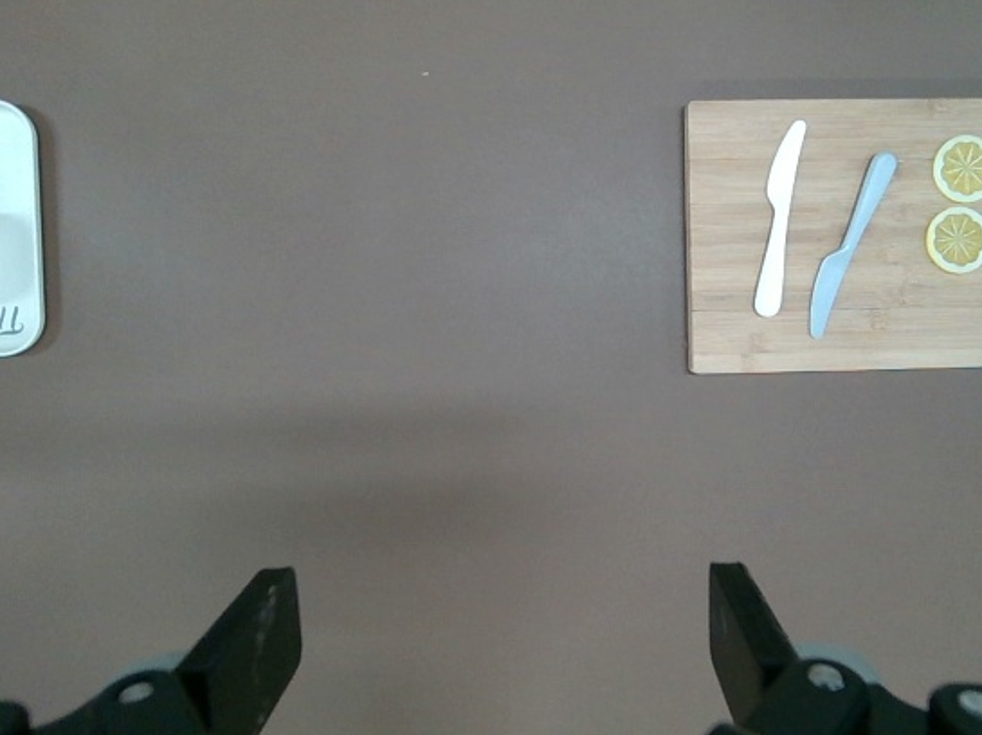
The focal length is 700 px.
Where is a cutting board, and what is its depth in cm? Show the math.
Position in the image: (903, 312)
Edge pixels: (870, 99), (870, 368)
Span in pixels = 368 - 99 = 269 px
True span ≈ 23.7 cm
Depth = focal length * true span / span in pixels = 700 * 23.7 / 269 = 61.7 cm
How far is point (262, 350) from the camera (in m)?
0.61
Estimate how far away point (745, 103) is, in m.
0.61
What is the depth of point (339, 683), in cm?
61.8
